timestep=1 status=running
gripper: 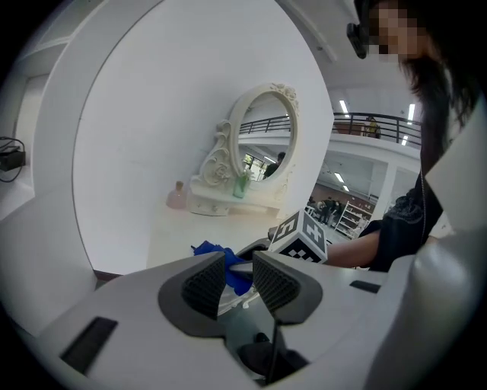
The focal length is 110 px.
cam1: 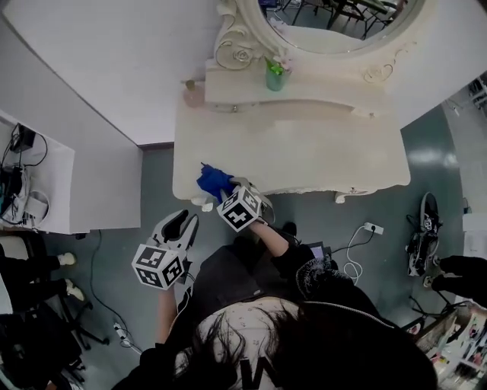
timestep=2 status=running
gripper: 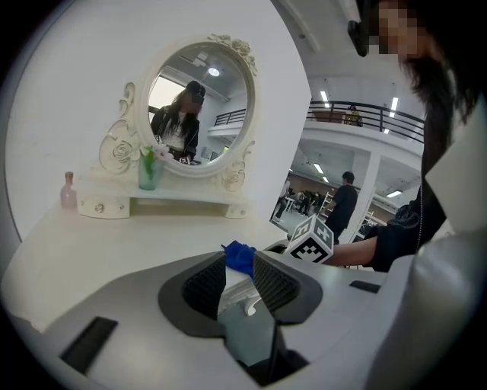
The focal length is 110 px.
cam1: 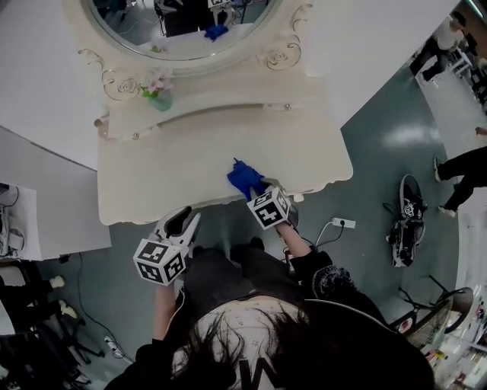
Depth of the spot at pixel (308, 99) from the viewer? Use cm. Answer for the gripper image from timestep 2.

83.9

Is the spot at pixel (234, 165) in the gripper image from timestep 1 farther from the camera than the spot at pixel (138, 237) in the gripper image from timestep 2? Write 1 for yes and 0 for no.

1

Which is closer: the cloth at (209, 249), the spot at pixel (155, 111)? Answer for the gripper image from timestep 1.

cloth at (209, 249)

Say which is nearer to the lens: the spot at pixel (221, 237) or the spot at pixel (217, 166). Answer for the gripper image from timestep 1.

spot at pixel (221, 237)

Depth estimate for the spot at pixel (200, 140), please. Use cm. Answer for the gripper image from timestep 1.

50.2

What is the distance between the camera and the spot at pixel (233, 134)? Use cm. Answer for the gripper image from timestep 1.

50.8

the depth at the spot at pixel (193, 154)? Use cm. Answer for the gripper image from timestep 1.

51.0

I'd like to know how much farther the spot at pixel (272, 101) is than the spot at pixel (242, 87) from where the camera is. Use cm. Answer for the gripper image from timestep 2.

9.5

